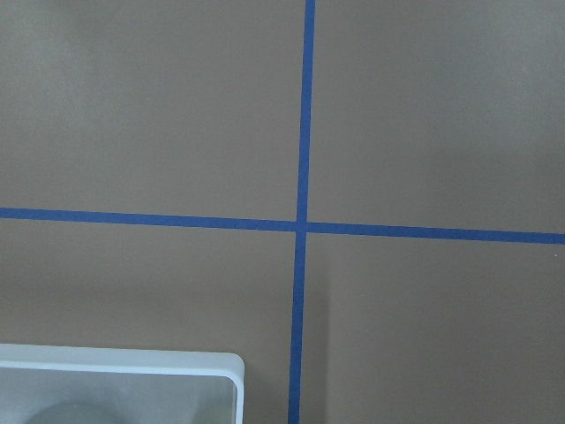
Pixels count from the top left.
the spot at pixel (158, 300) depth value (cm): 37.7
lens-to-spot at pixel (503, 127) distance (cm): 39.8
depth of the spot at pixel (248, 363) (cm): 37.0
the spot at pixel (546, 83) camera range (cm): 40.3
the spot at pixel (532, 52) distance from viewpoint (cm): 40.8
